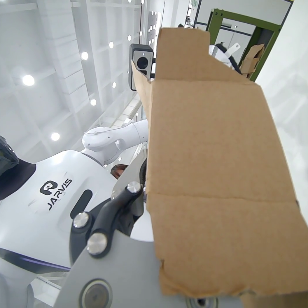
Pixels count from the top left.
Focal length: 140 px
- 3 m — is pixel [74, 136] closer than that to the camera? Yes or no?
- No
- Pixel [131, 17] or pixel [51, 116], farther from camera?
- pixel [131, 17]
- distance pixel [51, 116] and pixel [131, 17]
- roughly 5.23 m
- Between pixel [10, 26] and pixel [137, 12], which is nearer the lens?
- It's pixel [10, 26].
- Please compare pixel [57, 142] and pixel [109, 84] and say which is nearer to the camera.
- Pixel [57, 142], it seems.
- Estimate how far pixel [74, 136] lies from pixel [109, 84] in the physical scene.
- I'd say 2.60 m.
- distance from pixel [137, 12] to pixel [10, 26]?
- Somewhere around 5.10 m.
